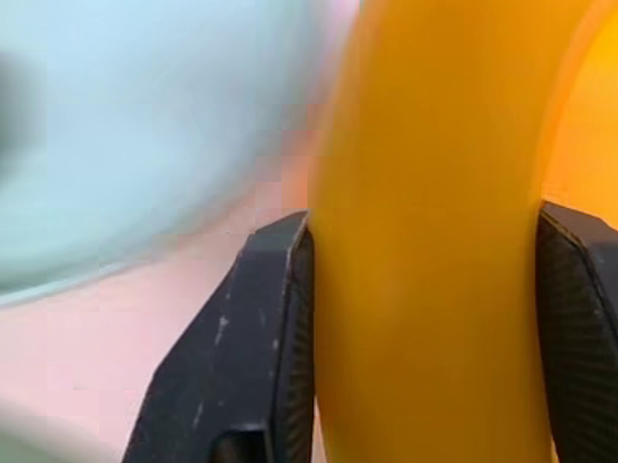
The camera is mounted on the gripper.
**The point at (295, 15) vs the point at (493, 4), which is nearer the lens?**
the point at (493, 4)

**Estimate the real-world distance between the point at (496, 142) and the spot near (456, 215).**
Best guess: 11 millimeters.

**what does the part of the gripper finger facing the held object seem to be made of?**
it looks like ridged black rubber or plastic.

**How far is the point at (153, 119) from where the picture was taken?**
About 201 millimeters from the camera.

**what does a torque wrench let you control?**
how tightly a bolt is turned

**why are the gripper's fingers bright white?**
they aren't, they're black

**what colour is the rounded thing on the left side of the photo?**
it's a pale bluish green.

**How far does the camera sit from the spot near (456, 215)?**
Roughly 80 millimeters from the viewpoint.

